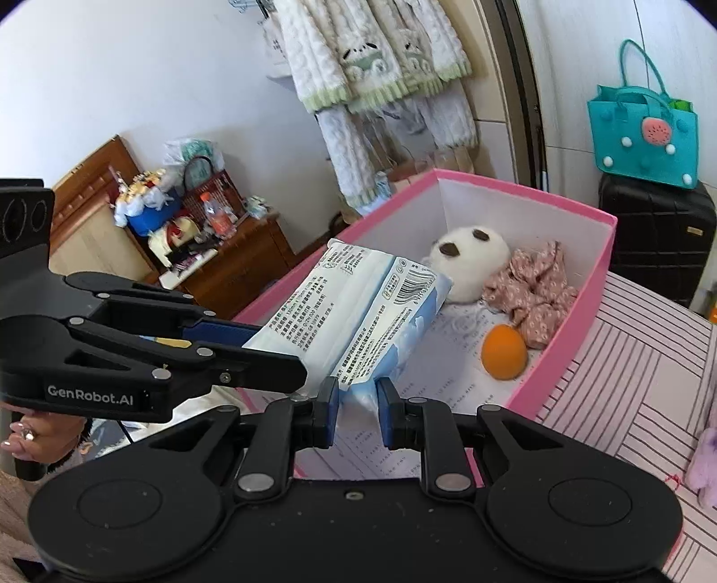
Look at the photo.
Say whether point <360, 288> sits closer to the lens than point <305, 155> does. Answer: Yes
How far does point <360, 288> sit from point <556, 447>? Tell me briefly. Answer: Approximately 131 mm.
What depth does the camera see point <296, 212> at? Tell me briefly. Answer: 1514 mm.
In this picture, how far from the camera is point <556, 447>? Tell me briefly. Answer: About 65 mm.
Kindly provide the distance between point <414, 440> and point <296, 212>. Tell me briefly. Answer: Estimated: 1531 mm.
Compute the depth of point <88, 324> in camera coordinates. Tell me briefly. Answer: That's 109 mm.
